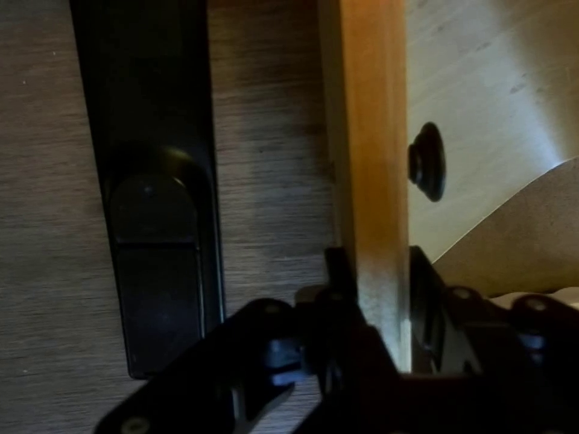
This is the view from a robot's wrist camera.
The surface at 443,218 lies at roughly 43.4 cm from the camera.
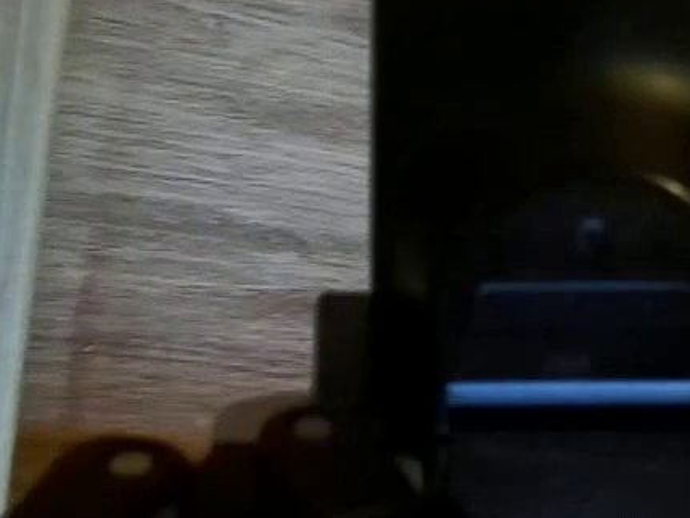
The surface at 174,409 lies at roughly 49.2 cm from the camera.
